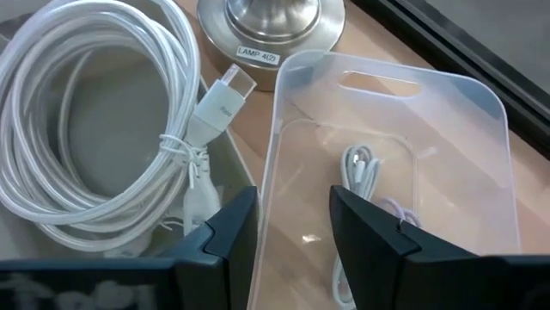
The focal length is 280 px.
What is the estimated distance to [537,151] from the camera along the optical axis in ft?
0.821

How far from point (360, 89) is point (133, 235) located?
21.4 centimetres

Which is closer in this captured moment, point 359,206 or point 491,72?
point 359,206

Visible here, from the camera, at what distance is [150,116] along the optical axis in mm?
232

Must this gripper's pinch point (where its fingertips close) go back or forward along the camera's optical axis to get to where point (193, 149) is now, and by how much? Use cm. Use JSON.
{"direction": "forward", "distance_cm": 2.9}

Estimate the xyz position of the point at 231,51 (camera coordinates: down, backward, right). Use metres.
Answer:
(-0.081, -0.221, -0.034)

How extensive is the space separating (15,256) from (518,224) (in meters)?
0.385

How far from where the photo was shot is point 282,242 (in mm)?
212

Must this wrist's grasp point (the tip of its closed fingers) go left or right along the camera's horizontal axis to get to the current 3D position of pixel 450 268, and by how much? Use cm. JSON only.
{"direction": "right", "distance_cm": 1.8}

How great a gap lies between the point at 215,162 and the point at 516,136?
0.275 m

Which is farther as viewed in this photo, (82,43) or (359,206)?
(82,43)

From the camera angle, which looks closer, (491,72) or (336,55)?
(336,55)

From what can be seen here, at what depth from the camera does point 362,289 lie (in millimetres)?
79

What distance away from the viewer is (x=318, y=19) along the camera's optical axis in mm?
229

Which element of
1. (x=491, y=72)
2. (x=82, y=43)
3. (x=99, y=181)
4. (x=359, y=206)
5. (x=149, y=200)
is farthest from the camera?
(x=491, y=72)

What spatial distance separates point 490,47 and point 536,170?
0.122 metres

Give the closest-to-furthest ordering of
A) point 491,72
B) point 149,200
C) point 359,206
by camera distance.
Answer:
point 359,206 < point 149,200 < point 491,72

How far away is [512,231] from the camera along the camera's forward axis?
227 millimetres

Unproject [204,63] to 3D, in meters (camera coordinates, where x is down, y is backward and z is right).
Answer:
(-0.079, -0.247, -0.062)

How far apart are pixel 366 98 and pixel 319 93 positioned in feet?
0.143

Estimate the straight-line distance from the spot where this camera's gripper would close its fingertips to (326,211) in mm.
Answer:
119

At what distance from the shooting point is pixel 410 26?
262mm

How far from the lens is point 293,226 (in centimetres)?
21.6

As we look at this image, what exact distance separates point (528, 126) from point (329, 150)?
0.589 feet

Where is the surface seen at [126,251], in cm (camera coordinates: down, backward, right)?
(6.6, -18.6, -9.9)

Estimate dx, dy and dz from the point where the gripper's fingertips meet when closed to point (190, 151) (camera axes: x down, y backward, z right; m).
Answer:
(-0.019, -0.028, -0.052)

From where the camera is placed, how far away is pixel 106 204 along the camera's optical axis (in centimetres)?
14.1
